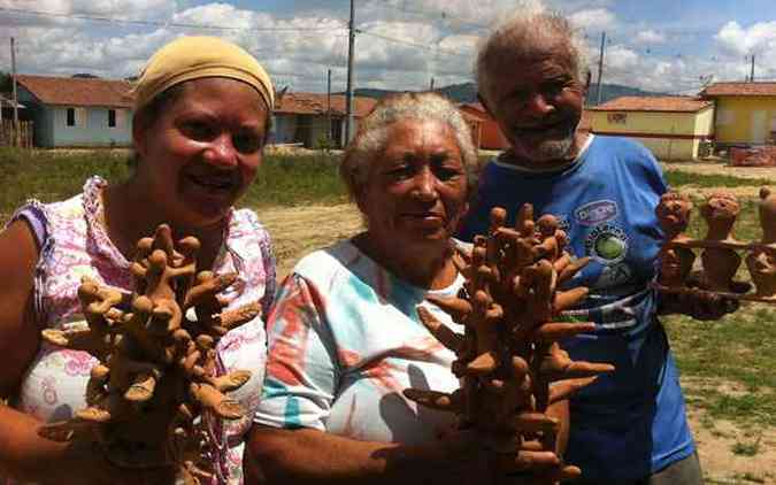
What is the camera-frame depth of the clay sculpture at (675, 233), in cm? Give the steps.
Opposite edges: (675, 191), (677, 287)
Actual span across the line of sight: about 31.6 cm
Apparent span = sqrt((677 - 675)^2 + (287 - 191)^2) = 96 px
Focal length: about 810 px
Depth = focal length * actual span / apparent span = 810 * 31.6 / 96 = 266.6 cm
